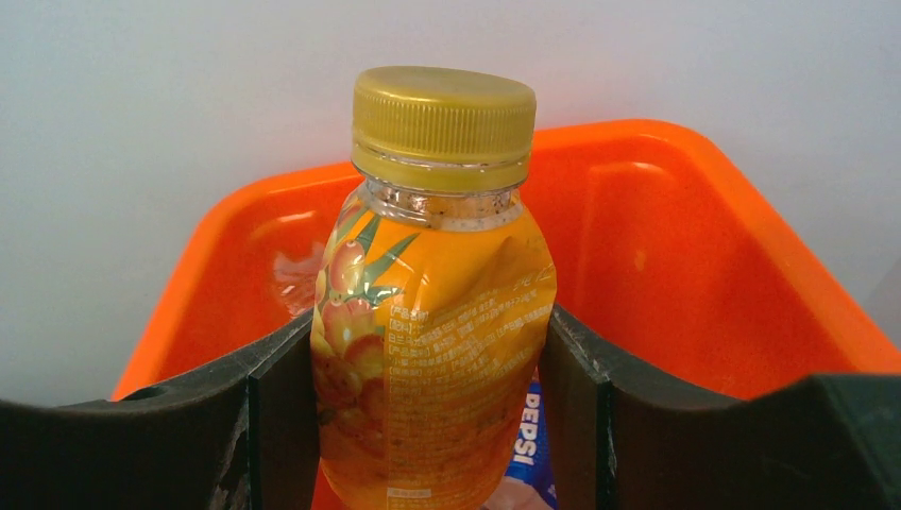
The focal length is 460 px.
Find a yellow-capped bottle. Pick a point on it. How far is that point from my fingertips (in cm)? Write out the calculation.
Where the fingertips would meet: pixel (440, 311), depth: about 14.9 cm
Yellow-capped bottle: pixel (436, 320), depth: about 9.5 cm
Ahead = object depth - fingertip depth = 9.5 - 14.9 = -5.4 cm
Right of the fingertips: about 0.1 cm
Down from the fingertips: about -0.5 cm
Straight-line distance = sqrt(ahead^2 + right^2 + down^2) = sqrt((-5.4)^2 + 0.1^2 + (-0.5)^2) = 5.4 cm
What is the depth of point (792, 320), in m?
0.189
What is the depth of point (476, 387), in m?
0.104
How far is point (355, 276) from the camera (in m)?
0.097
